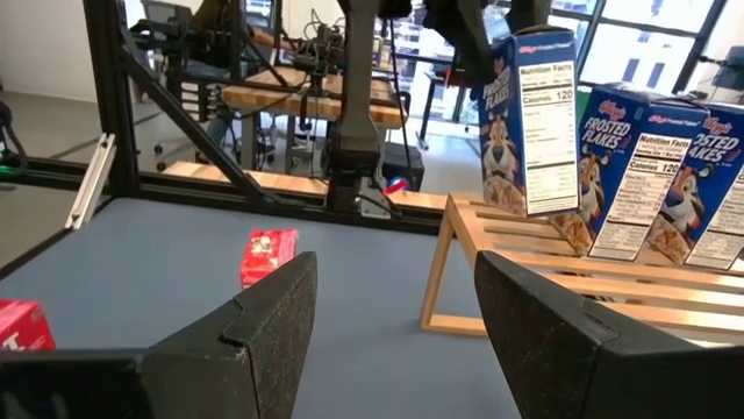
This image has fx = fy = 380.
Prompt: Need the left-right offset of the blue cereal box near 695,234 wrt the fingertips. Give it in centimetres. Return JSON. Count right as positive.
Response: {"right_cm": 25}

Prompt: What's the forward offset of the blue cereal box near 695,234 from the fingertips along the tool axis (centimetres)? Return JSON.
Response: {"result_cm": 17}

